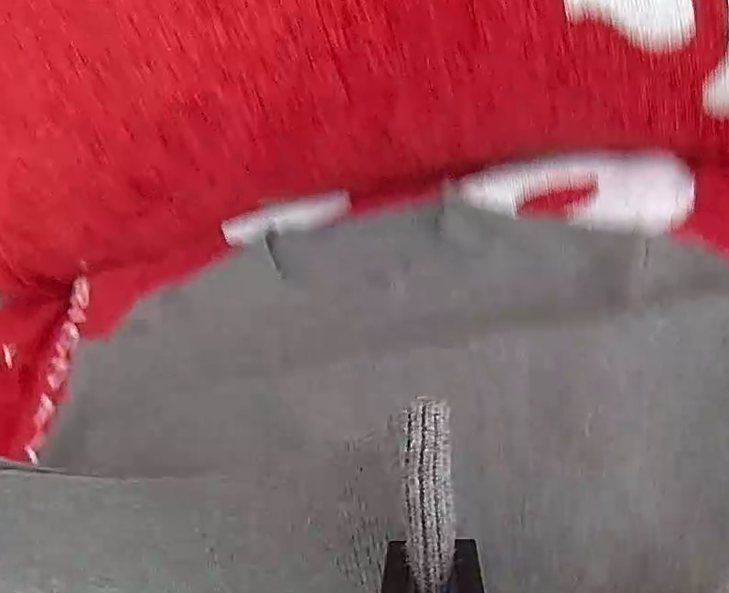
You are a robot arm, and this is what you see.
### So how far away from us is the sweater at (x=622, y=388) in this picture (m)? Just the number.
0.211

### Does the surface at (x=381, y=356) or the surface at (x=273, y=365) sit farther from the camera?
surface at (x=273, y=365)

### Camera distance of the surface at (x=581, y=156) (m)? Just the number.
0.289

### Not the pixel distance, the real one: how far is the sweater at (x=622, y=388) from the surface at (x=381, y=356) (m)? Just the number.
0.111

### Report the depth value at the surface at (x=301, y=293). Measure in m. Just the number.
0.338

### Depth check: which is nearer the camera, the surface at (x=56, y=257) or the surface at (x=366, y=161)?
surface at (x=366, y=161)

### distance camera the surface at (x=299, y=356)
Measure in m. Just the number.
0.311

